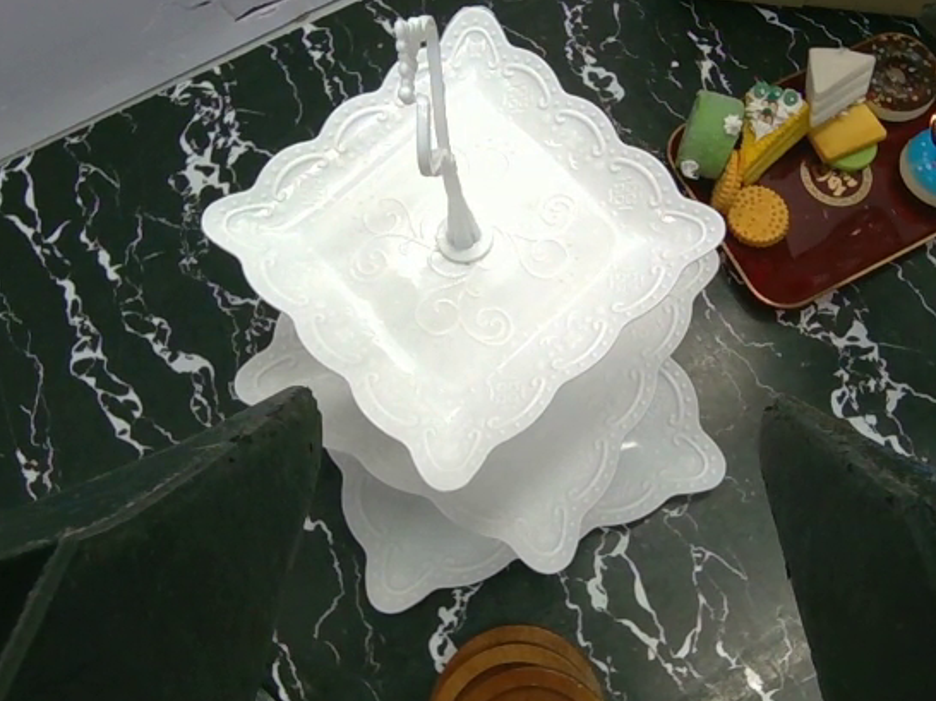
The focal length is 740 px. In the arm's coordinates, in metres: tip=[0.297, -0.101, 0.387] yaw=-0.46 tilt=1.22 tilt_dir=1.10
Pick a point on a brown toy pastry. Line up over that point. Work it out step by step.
Brown toy pastry: at (756, 211)
Going straight down, the gripper lands at: (536, 503)
Error right in the picture ~ 0.164 m
Error up in the picture ~ 0.223 m
Picture right, in the arm's axes = (cos(yaw), sin(yaw)) = (cos(-0.46), sin(-0.46)) = (0.896, -0.444)
Picture up, in the arm's axes = (-sin(yaw), cos(yaw)) = (0.444, 0.896)
Move = error right * picture right + error up * picture up = 0.164 * (0.896, -0.444) + 0.223 * (0.444, 0.896) = (0.246, 0.127) m
Target = tip + move = (0.297, -0.101) + (0.246, 0.127) = (0.543, 0.026) m
Length of the move = sqrt(0.246**2 + 0.127**2) = 0.277 m
Lined up before moving (within 0.02 m)? 0.277 >= 0.02, so no
